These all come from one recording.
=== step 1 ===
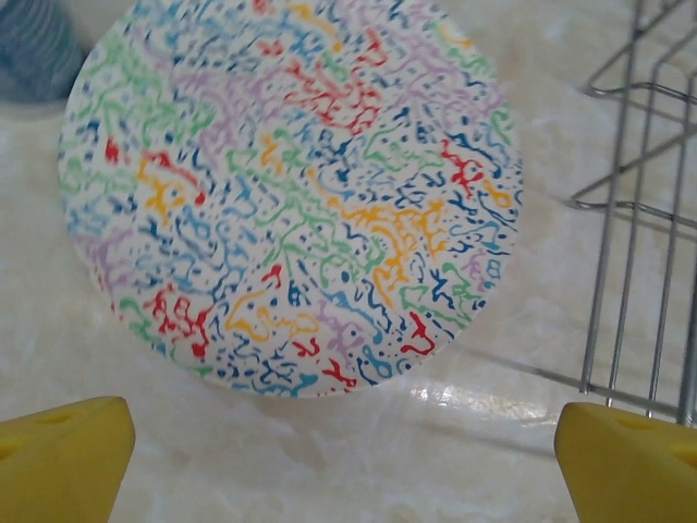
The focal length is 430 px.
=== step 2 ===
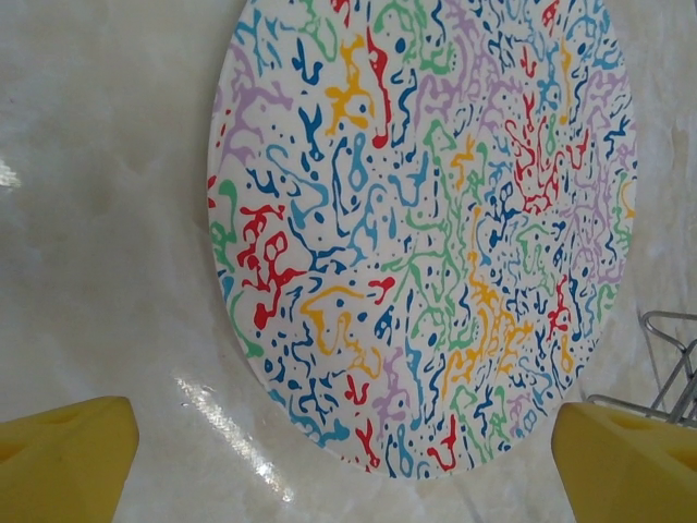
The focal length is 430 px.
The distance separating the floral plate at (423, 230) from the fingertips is 11 cm.
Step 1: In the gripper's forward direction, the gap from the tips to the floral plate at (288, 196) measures 16 cm.
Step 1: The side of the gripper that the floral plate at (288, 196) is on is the left.
